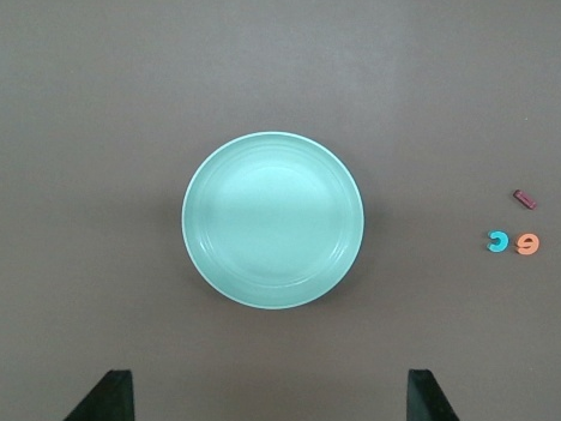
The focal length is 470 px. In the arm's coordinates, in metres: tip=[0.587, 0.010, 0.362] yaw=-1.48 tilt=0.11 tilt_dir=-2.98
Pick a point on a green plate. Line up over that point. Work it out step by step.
Green plate: pixel (271, 205)
Spot straight below the gripper: (288, 195)
Offset right in the image ~ -0.020 m
Offset up in the image ~ -0.010 m
Image right, in the arm's axes = (cos(yaw), sin(yaw)) = (cos(-1.48), sin(-1.48)) = (0.091, -0.996)
Image up, in the arm's axes = (-sin(yaw), cos(yaw)) = (0.996, 0.091)
Move = offset right * image right + offset up * image up = -0.020 * (0.091, -0.996) + (-0.010) * (0.996, 0.091) = (-0.012, 0.019) m
New position = tip + move = (0.587, 0.010) + (-0.012, 0.019) = (0.575, 0.029) m
Length of the move = sqrt((-0.012)**2 + 0.019**2) = 0.022 m
Lined up before moving (within 0.02 m)? 0.022 >= 0.02, so no
